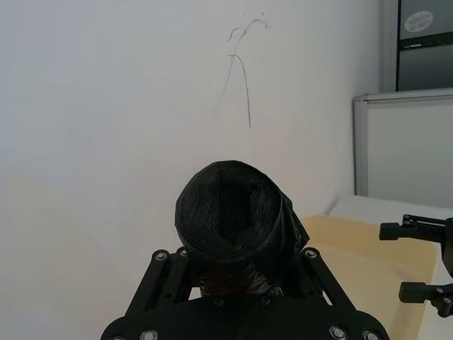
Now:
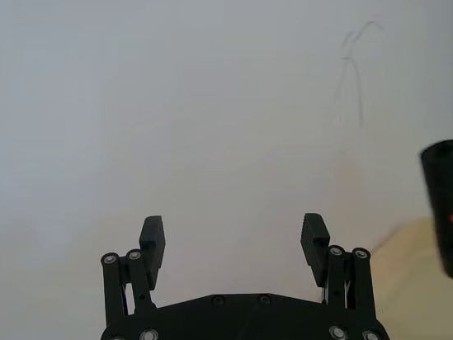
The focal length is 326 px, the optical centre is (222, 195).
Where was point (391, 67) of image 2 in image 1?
[278, 68]
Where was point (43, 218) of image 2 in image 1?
out of view
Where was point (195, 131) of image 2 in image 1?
[38, 132]
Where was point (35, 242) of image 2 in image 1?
out of view
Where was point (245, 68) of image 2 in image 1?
[107, 57]
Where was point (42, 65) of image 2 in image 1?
out of view
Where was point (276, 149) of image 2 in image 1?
[153, 153]
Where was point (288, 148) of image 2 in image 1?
[167, 152]
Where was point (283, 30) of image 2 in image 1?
[156, 16]
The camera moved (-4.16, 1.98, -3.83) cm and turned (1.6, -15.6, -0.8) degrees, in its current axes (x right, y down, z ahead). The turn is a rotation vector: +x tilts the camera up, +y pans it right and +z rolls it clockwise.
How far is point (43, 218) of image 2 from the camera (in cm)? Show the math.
In image 1: out of view, so can't triangulate
Estimated depth: about 26.4 cm
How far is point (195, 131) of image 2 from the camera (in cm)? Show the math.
In image 1: (38, 132)
Lens distortion: small
Corrected for the turn = (38, 132) rotated by (-1.6, 15.6, 0.8) degrees = (143, 146)
Disparity in x = 143 - 195 = -52 px
Pixels from centre = 143 - 222 = -79 px
Depth = (focal length * move right - pixels from centre * move ahead) / disparity = (326 * (-4.16) - (-79) * (-3.83)) / (-52) = (-1356.16 - 302.57) / (-52) = -1658.73 / (-52) = 31.9 cm
